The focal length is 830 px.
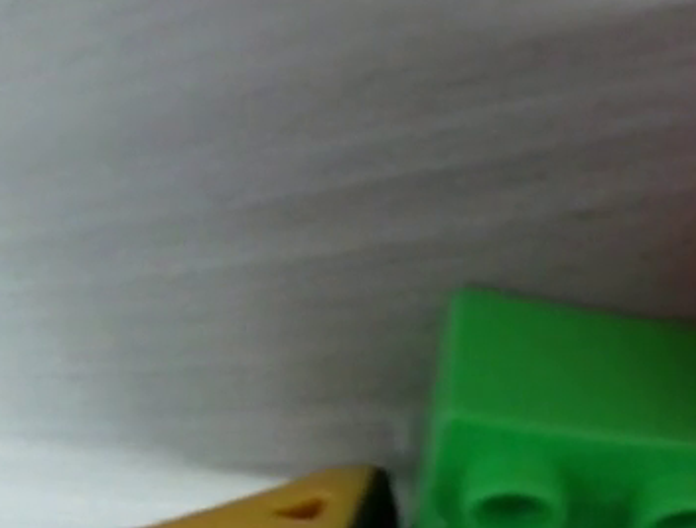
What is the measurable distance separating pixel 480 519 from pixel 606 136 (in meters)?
0.037

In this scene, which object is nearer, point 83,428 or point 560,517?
point 560,517

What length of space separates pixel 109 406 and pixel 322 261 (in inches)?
1.64

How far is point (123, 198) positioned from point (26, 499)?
0.229 ft

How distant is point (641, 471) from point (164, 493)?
71mm

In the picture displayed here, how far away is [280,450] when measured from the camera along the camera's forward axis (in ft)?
0.343

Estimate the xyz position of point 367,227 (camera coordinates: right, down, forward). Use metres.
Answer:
(0.002, -0.004, 0.082)

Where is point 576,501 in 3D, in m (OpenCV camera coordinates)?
(0.021, 0.023, 0.074)

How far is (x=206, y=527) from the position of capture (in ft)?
0.261

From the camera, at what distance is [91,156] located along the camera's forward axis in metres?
0.084

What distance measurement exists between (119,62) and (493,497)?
0.053 metres

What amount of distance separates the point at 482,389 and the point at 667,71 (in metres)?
0.033

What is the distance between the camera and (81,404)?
0.108 meters

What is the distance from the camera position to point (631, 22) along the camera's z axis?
0.216ft

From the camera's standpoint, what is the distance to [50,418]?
0.365 ft

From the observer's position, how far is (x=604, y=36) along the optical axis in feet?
0.219

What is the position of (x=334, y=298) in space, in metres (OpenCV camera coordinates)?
(-0.001, 0.004, 0.088)

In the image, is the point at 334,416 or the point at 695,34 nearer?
the point at 695,34

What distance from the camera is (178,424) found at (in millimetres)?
106

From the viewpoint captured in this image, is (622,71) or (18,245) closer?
(622,71)

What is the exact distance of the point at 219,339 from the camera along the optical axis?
0.095 metres
